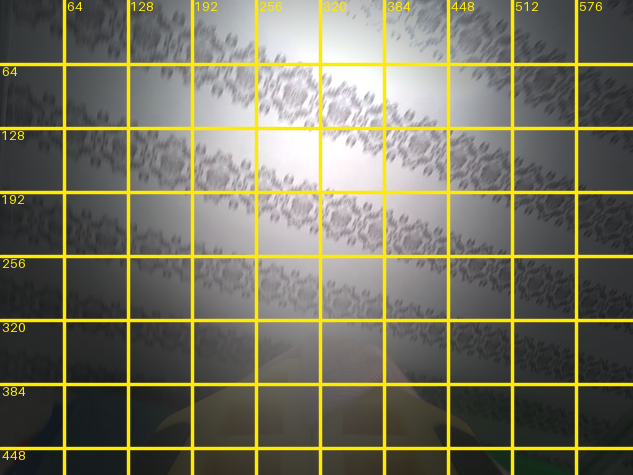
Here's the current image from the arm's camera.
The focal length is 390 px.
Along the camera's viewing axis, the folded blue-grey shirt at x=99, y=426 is 48.9 cm out.
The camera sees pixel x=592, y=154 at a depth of 55.5 cm.
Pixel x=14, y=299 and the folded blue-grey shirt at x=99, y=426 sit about 23.3 cm from each other.
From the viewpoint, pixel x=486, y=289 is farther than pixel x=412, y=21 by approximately 18.2 cm.
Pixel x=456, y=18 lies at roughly 46.1 cm from the camera.
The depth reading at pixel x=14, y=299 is 56.1 cm.
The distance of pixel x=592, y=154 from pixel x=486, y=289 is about 25.0 cm.
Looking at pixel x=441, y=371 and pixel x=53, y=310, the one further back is pixel x=441, y=371.
